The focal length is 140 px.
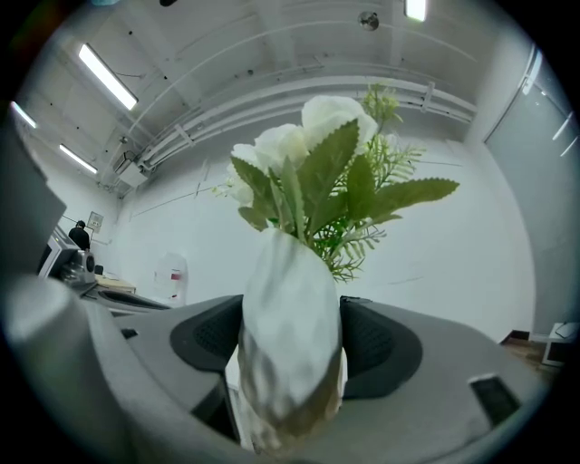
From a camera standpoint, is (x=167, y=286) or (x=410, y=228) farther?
(x=167, y=286)

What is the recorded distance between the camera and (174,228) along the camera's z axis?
1698mm

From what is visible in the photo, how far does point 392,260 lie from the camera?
941 mm

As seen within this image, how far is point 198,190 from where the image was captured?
5.923 feet

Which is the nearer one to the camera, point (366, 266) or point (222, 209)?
point (366, 266)

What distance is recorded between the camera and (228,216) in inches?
57.87

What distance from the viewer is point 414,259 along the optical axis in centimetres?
89.0

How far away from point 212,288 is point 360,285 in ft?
4.499

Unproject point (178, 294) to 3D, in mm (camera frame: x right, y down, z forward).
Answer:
(-1321, 749, 1254)

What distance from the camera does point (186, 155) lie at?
7.765 feet

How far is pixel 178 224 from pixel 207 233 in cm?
70.5

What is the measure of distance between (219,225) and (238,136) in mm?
1662

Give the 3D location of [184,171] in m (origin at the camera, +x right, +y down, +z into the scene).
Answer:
(-2.066, -1.143, 2.153)

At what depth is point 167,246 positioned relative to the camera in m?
1.631

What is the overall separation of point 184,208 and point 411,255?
2813 millimetres

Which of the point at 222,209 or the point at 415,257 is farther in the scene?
the point at 222,209

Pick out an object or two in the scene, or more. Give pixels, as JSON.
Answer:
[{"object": "vase", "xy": [290, 354]}, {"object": "flowers", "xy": [313, 173]}]

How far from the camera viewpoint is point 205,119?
136.3 centimetres
